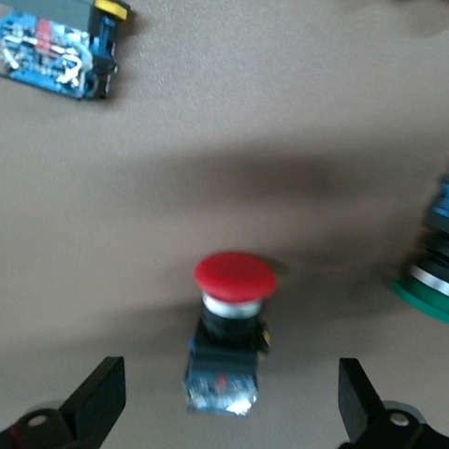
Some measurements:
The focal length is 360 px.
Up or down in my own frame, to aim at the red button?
up
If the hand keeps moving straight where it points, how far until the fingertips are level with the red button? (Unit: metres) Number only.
0.008
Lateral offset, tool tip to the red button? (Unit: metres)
0.001 right
